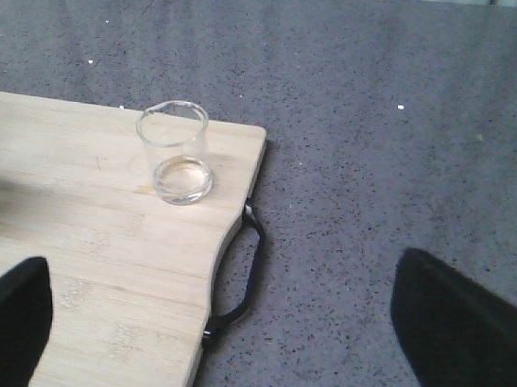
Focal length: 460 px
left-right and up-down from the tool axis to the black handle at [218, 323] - left 4 mm, down 113 mm
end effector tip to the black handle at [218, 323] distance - 166 mm
